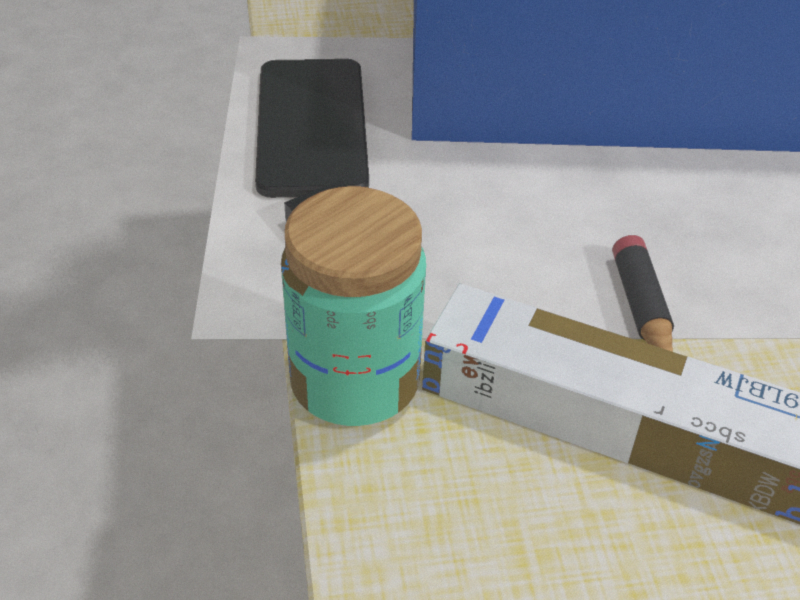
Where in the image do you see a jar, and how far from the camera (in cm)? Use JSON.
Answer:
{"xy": [353, 304], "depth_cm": 44.0}

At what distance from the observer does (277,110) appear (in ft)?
2.204

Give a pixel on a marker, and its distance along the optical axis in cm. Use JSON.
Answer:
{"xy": [643, 291], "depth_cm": 54.7}

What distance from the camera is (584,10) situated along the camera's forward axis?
1.964 feet

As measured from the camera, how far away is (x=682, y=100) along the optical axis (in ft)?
2.103

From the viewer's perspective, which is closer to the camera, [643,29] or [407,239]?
[407,239]

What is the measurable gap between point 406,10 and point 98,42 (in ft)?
4.114

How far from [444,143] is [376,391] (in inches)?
9.34

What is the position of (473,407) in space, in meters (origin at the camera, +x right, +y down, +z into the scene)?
(0.036, 0.053, 0.510)

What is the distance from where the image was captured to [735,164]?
65.6 cm

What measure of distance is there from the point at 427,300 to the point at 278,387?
0.780m

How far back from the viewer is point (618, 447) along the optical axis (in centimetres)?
48.5

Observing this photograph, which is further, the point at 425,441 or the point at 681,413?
the point at 425,441

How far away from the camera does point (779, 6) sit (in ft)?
1.951

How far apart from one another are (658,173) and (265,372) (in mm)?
783

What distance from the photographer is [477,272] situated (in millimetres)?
580

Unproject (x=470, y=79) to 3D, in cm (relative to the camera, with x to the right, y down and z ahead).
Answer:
(4.3, -13.5, 63.3)

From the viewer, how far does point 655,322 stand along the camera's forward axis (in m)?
0.533

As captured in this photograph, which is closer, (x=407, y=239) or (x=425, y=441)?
(x=407, y=239)
